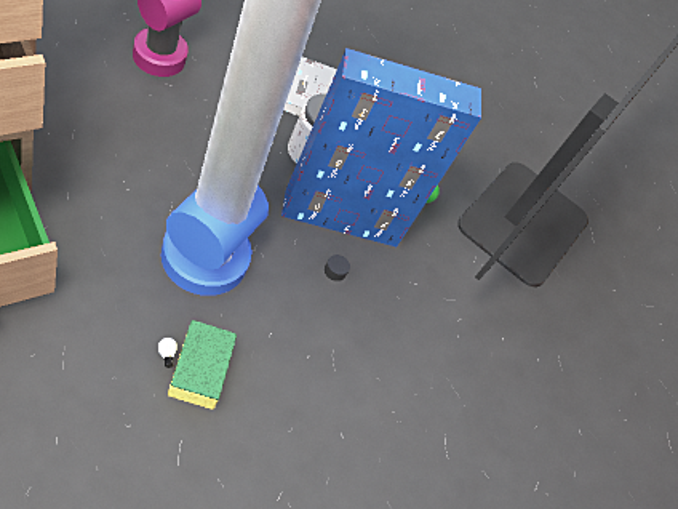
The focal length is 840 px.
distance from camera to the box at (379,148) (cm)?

Approximately 115.6 cm

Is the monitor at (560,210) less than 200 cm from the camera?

Yes

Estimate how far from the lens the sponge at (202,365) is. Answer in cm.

Approximately 108.8 cm

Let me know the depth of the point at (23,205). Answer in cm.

Approximately 109.1 cm

